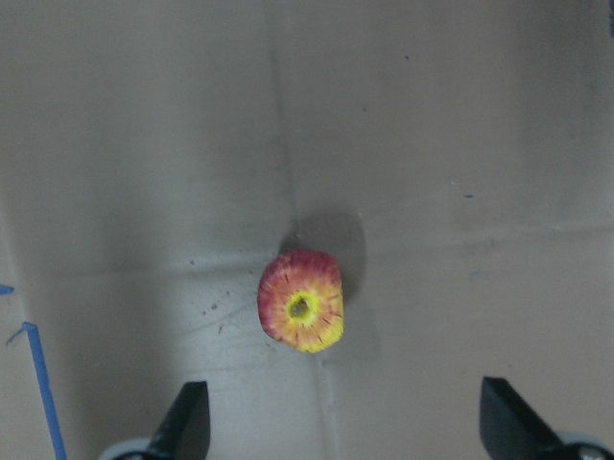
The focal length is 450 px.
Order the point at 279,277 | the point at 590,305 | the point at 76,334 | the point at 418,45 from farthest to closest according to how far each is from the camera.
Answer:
the point at 76,334 → the point at 590,305 → the point at 418,45 → the point at 279,277

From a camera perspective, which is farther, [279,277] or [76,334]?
[76,334]

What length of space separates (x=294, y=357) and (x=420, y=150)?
19.3cm

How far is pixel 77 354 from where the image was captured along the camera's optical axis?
0.37m

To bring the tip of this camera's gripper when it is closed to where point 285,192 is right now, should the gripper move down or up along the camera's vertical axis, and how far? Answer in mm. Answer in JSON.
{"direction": "up", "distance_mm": 87}

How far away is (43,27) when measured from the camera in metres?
0.34

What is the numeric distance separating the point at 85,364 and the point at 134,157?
180 mm

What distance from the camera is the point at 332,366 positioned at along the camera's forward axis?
1.198 feet

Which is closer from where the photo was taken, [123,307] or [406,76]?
[406,76]

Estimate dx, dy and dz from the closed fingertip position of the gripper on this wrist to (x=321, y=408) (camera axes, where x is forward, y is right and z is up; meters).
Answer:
(0.211, -0.001, -0.091)

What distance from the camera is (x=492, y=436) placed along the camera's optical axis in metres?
0.14

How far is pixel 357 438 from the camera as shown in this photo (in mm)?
373

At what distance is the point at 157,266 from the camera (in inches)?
14.13

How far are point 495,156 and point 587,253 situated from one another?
0.10 meters

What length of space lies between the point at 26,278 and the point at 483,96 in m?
0.39

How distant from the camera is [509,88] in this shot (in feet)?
1.07

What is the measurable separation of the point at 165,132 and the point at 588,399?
399 millimetres

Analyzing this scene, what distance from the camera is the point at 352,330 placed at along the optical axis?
0.36 m

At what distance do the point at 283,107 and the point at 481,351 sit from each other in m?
0.25

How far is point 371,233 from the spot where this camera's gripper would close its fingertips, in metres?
0.20

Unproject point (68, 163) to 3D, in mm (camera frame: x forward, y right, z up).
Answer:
(350, -189, 52)

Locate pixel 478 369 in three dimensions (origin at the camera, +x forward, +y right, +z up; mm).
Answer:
(360, 137, -113)

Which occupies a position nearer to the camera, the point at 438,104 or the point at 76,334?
the point at 438,104

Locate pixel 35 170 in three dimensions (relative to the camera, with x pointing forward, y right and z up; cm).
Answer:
(35.2, -21.6, 4.8)

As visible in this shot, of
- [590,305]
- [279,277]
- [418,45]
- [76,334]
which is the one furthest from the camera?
[76,334]

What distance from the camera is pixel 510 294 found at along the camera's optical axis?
0.35 metres

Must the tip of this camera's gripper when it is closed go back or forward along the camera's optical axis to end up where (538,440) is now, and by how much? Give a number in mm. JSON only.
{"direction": "back", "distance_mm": 50}
